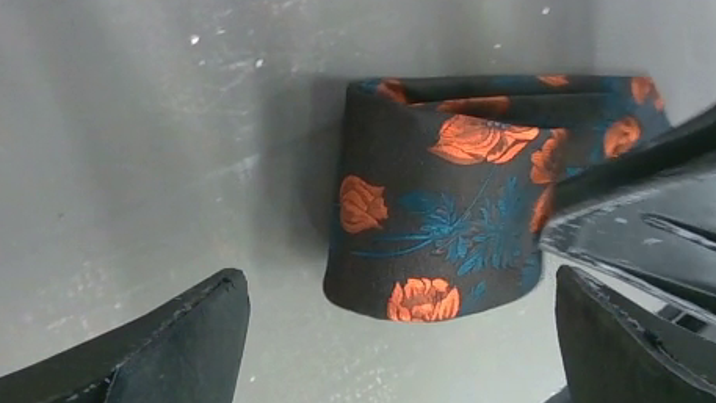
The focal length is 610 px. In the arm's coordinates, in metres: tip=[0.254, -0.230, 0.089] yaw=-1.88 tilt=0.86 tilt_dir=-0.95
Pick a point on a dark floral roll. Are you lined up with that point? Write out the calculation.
Dark floral roll: at (455, 162)
Where the gripper would land if lowered straight down: (275, 221)
Offset right in the image ≈ 0.038 m
Offset up in the image ≈ 0.024 m
Image right, in the arm's axes = (cos(yaw), sin(yaw)) = (cos(-1.88), sin(-1.88)) = (-0.304, -0.953)
Image up, in the arm's axes = (-sin(yaw), cos(yaw)) = (0.953, -0.304)
Move = offset right × image right + offset up × image up = 0.038 × (-0.304, -0.953) + 0.024 × (0.953, -0.304) = (0.011, -0.044) m
New position = tip + move = (0.254, -0.230) + (0.011, -0.044) = (0.265, -0.274) m
Distance to move = √(0.011² + (-0.044)²) = 0.045 m
Lined up (within 0.02 m)? 0.045 ≥ 0.02, so no
